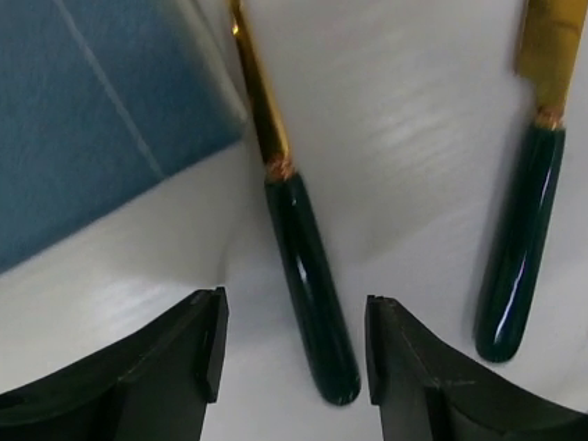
<question>After mirroring the image top-to-bottom, is the knife at <523, 226> on the left or right side?
a) right b) left</question>
<answer>a</answer>
<question>For a grab at the centre of this view, which way should the robot correct to get the blue placemat at <10, 86>, right or left?
a) left b) right</question>
<answer>a</answer>
<question>If the fork at <309, 280> slid into the knife at <523, 226>, which way would the knife at <523, 226> get knocked from the camera's view, right or left?
a) right b) left</question>
<answer>a</answer>
<question>Suppose the photo fades out column by column, beginning on the right. Is the blue placemat at <10, 86> gone before the middle of the picture?
a) no b) yes</question>
<answer>a</answer>
